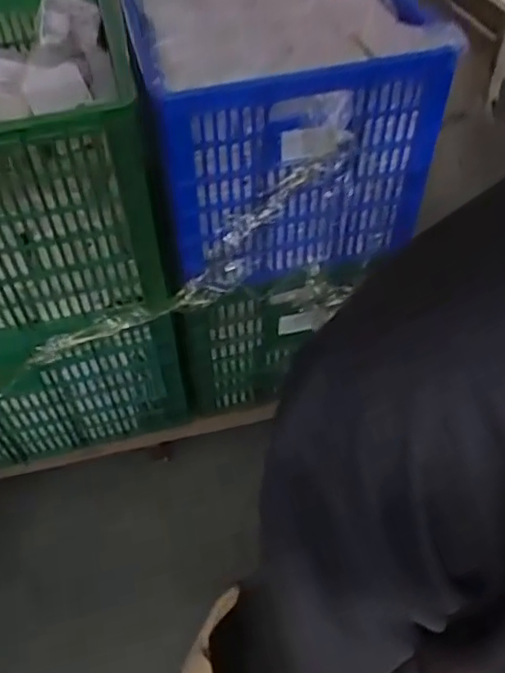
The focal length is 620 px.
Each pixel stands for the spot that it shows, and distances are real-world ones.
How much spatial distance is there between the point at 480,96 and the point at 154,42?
1345 mm

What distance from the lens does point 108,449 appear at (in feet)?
4.438

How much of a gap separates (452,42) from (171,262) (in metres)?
0.524

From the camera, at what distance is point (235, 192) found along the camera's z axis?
942mm

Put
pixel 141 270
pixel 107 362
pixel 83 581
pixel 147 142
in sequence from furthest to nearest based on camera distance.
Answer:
pixel 83 581 > pixel 107 362 > pixel 141 270 > pixel 147 142

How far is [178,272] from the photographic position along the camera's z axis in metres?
1.035

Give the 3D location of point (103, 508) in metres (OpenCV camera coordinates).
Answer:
(-0.361, 0.415, 1.516)

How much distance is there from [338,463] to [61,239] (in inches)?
31.17

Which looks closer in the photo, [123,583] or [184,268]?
[184,268]

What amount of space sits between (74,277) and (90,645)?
0.897 meters

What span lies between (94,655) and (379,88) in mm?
1298

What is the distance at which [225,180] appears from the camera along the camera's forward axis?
91.9 centimetres

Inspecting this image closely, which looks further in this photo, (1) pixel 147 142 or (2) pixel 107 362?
(2) pixel 107 362

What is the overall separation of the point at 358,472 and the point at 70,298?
0.893 m

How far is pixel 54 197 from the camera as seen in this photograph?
869mm

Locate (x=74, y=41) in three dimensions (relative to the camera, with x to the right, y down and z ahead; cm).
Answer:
(-32.0, -53.0, 107.7)

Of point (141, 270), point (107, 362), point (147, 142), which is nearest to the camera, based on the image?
point (147, 142)

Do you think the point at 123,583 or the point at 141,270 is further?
the point at 123,583

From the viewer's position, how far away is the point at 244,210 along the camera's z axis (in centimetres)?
97.1

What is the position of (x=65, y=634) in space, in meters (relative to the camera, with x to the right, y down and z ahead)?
(-0.420, 0.667, 1.411)

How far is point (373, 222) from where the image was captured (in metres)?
1.059

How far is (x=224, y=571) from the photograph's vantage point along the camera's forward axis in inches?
60.29

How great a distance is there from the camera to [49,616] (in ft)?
4.661
